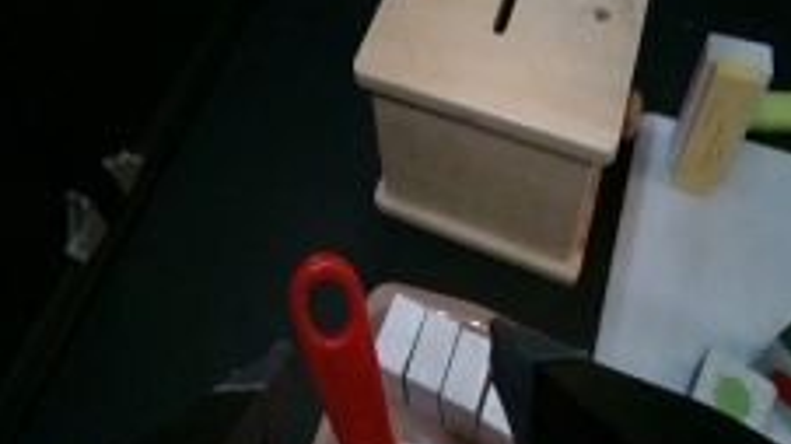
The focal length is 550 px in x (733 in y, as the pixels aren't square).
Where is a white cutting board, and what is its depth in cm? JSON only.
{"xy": [733, 267], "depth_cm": 33.8}
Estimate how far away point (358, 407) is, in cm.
19.2
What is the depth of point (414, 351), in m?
0.31
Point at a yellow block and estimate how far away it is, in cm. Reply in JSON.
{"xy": [733, 89], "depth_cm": 31.1}
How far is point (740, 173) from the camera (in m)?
0.36
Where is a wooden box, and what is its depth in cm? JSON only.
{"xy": [498, 57], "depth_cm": 29.5}
